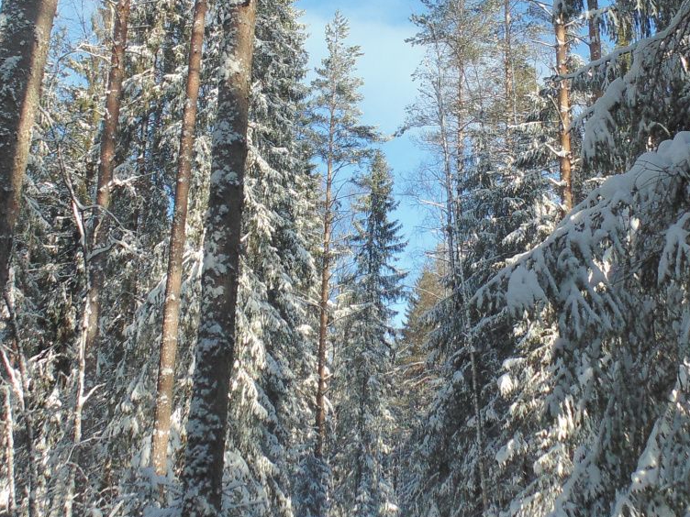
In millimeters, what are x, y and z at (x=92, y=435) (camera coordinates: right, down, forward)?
(-4146, 2879, 12818)

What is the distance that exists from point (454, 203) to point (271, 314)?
733 centimetres

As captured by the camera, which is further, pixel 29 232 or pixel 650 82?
pixel 29 232

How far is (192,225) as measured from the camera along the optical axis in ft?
44.2

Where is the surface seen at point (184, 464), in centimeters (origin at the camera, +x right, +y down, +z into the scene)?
(-103, 132, 504)

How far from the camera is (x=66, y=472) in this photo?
11909 millimetres

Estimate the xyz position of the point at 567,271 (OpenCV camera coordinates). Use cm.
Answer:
(140, 7, 462)

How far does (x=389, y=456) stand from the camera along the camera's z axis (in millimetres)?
32504

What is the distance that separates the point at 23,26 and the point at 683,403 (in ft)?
18.5

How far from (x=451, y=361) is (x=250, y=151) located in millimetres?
7438

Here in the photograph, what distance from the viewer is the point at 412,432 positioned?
2048 centimetres

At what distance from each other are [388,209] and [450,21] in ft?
29.9

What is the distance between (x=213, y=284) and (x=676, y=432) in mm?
3104

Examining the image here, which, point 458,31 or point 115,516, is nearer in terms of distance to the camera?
point 115,516

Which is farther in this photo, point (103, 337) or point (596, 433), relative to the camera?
point (103, 337)

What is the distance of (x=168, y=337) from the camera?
35.8 feet

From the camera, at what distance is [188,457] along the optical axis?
5082 mm

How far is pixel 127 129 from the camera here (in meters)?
14.7

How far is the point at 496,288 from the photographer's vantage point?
5.53m

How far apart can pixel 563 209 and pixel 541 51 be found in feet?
16.9

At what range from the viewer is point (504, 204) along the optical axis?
17774 millimetres

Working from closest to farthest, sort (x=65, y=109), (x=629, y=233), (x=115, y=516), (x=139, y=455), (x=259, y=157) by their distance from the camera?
(x=629, y=233)
(x=115, y=516)
(x=139, y=455)
(x=259, y=157)
(x=65, y=109)

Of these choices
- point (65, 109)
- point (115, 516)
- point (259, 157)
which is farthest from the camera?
point (65, 109)
